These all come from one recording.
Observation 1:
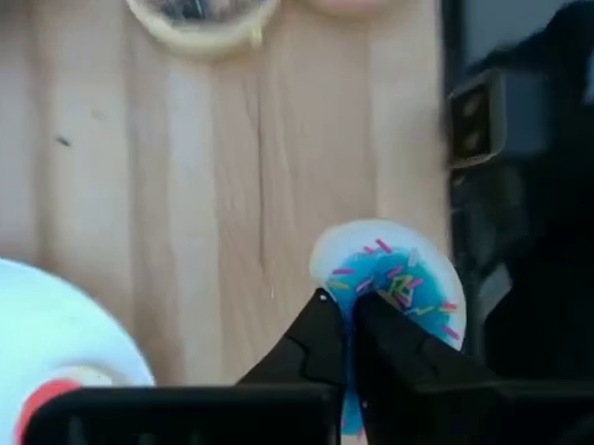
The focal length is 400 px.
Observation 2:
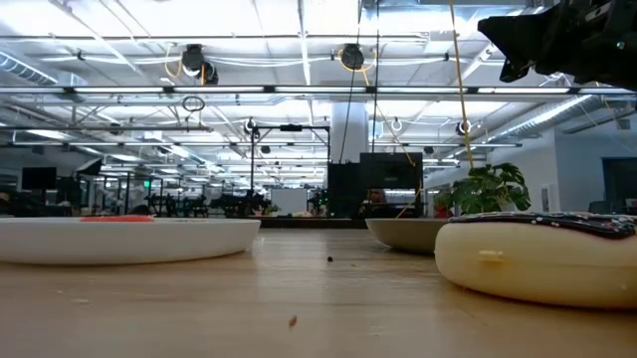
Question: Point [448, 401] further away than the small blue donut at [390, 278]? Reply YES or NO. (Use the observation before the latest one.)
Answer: NO

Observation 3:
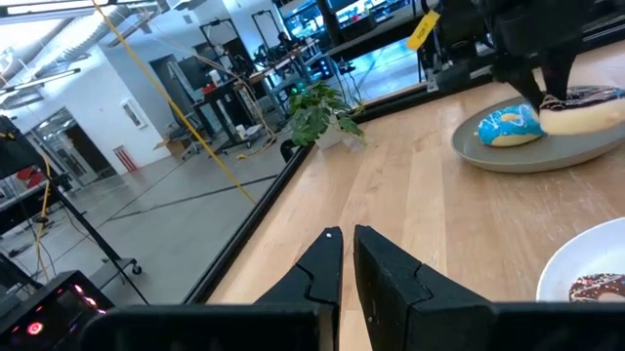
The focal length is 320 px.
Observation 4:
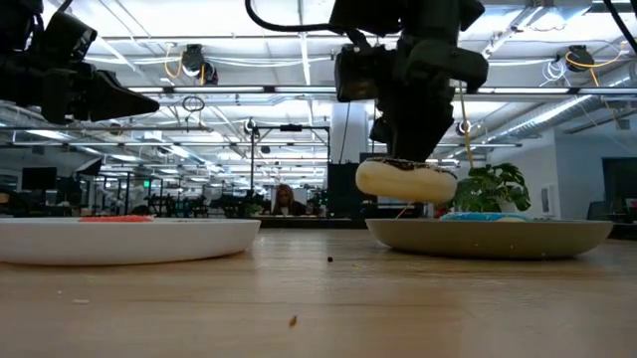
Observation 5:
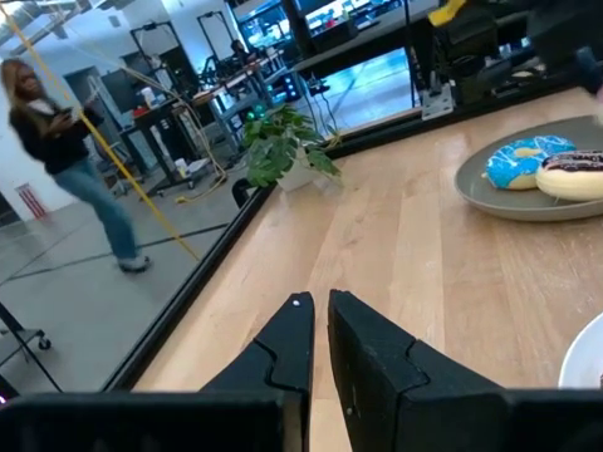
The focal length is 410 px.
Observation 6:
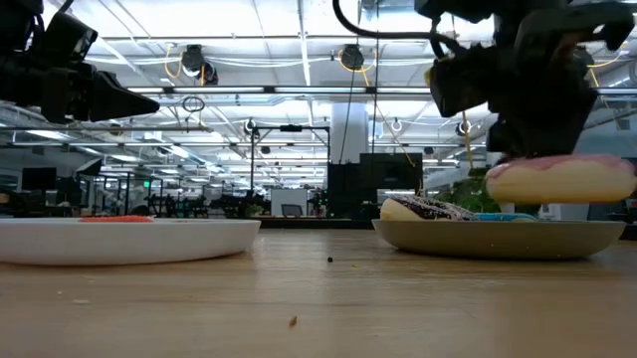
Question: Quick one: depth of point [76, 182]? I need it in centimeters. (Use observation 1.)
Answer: 21.4cm

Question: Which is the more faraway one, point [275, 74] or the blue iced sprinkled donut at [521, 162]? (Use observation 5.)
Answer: point [275, 74]

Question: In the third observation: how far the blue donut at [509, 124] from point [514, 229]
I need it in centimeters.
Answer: 16.3cm

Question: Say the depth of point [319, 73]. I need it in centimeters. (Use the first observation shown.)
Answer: 23.4cm

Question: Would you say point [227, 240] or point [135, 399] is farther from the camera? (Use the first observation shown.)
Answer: point [227, 240]

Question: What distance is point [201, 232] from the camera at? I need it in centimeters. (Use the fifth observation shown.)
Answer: 317.7cm

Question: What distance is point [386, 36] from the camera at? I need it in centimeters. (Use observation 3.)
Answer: 118.1cm

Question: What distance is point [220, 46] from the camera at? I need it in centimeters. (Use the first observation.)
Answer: 21.1cm

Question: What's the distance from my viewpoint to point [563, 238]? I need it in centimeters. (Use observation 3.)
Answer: 26.8cm

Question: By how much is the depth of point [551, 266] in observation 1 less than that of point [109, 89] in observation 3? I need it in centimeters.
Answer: 469.1cm

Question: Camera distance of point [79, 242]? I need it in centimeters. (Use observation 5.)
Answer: 398.6cm

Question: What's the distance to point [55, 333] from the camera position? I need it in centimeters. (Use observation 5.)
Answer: 260.4cm

